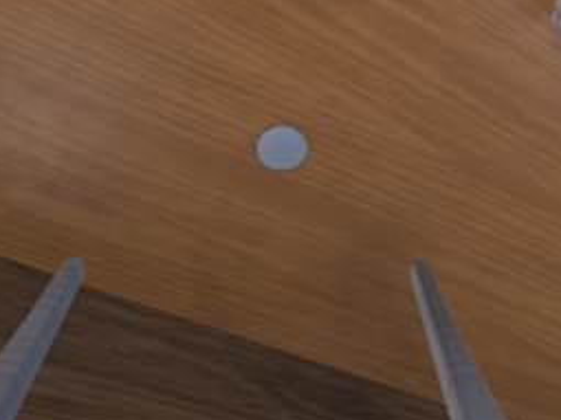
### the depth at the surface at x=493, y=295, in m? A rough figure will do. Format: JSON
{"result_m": 0.27}

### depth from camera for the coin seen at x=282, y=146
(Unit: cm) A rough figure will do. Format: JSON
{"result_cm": 21}

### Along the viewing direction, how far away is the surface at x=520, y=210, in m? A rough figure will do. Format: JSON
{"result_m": 0.23}

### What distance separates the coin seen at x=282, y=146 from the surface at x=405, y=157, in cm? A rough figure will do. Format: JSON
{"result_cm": 5}

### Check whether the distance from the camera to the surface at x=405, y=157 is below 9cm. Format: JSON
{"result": false}

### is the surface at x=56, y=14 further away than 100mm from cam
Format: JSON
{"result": true}

